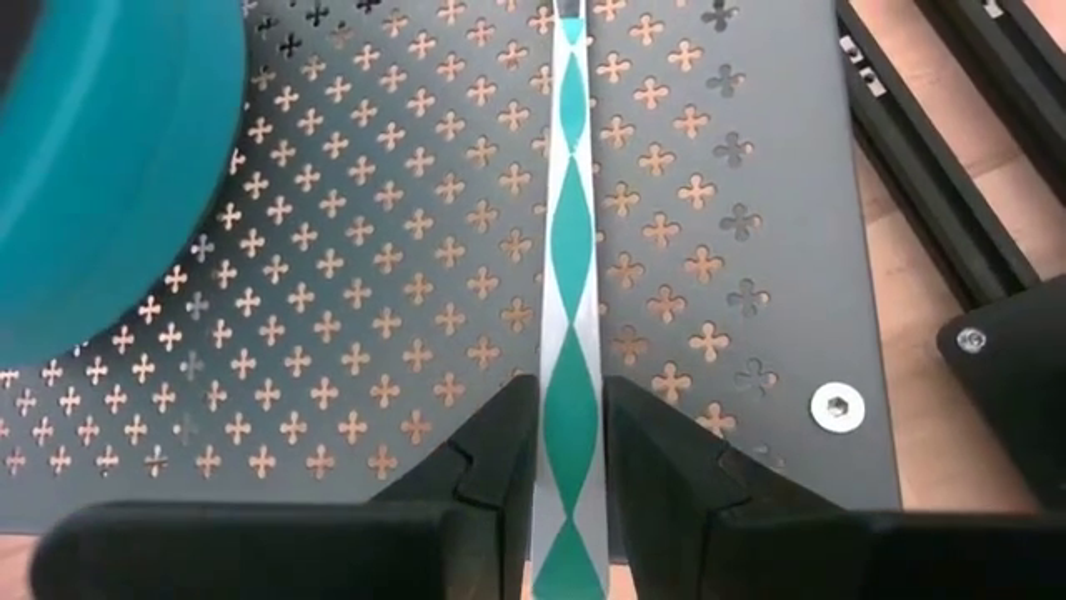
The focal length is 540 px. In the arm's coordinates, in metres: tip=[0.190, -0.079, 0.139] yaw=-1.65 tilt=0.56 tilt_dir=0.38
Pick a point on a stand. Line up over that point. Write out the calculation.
Stand: pixel (700, 217)
Going straight down, the gripper lands at: (581, 395)
Error right in the image ≈ 0.024 m
Error up in the image ≈ 0.036 m
Image right, in the arm's axes = (cos(yaw), sin(yaw)) = (cos(-1.65), sin(-1.65)) = (-0.079, -0.997)
Image up, in the arm's axes = (-sin(yaw), cos(yaw)) = (0.997, -0.079)
Move = error right * image right + error up * image up = 0.024 * (-0.079, -0.997) + 0.036 * (0.997, -0.079) = (0.034, -0.027) m
Target = tip + move = (0.190, -0.079) + (0.034, -0.027) = (0.224, -0.106) m
Distance to move = sqrt(0.034^2 + (-0.027)^2) = 0.043 m
Already lined up (within 0.02 m)? 0.043 >= 0.02, so no
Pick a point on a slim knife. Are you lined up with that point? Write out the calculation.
Slim knife: pixel (563, 300)
Going straight down, the gripper lands at: (581, 395)
Error right in the image ≈ -0.004 m
Error up in the image ≈ 0.019 m
Image right, in the arm's axes = (cos(yaw), sin(yaw)) = (cos(-1.65), sin(-1.65)) = (-0.079, -0.997)
Image up, in the arm's axes = (-sin(yaw), cos(yaw)) = (0.997, -0.079)
Move = error right * image right + error up * image up = -0.004 * (-0.079, -0.997) + 0.019 * (0.997, -0.079) = (0.019, 0.002) m
Target = tip + move = (0.190, -0.079) + (0.019, 0.002) = (0.209, -0.077) m
Distance to move = sqrt(0.019^2 + 0.002^2) = 0.019 m
Lined up (within 0.02 m)? 0.019 < 0.02, so yes
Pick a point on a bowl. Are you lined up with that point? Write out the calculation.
Bowl: pixel (100, 167)
Going straight down, the gripper lands at: (581, 395)
Error right in the image ≈ -0.083 m
Error up in the image ≈ 0.041 m
Image right, in the arm's axes = (cos(yaw), sin(yaw)) = (cos(-1.65), sin(-1.65)) = (-0.079, -0.997)
Image up, in the arm's axes = (-sin(yaw), cos(yaw)) = (0.997, -0.079)
Move = error right * image right + error up * image up = -0.083 * (-0.079, -0.997) + 0.041 * (0.997, -0.079) = (0.047, 0.080) m
Target = tip + move = (0.190, -0.079) + (0.047, 0.080) = (0.237, 0.001) m
Distance to move = sqrt(0.047^2 + 0.080^2) = 0.093 m
Lined up (within 0.02 m)? 0.093 >= 0.02, so no
